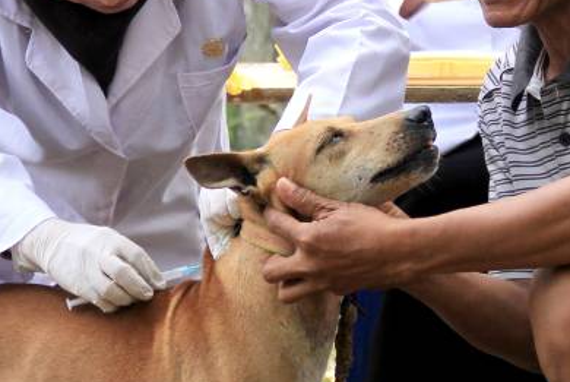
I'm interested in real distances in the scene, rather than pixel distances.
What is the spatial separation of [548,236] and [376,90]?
2.64 ft

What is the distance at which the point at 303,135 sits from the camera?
2.75 metres

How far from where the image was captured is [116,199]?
136 inches

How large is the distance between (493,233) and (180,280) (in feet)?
3.27

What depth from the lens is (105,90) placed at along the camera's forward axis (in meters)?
3.25

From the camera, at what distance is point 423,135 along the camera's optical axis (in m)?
2.66

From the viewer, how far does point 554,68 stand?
2853 millimetres

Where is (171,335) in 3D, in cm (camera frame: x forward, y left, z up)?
(284, 20, -26)

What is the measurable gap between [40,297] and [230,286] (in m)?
0.39

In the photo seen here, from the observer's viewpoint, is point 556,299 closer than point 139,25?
Yes

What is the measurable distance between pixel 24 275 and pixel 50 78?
432mm

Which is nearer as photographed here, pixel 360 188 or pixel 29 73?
pixel 360 188

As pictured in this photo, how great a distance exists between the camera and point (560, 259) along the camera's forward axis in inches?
98.2

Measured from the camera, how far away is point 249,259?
110 inches

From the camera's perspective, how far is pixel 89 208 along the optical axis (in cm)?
342

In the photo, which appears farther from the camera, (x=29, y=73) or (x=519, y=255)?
(x=29, y=73)

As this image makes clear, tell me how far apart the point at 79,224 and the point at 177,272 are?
62cm

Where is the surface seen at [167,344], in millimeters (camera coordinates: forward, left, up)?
(2838, 208, -271)

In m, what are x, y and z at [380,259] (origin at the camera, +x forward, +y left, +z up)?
(2.54, -0.15, -0.11)

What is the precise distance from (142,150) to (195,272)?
1.16ft

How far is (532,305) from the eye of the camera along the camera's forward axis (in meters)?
2.59
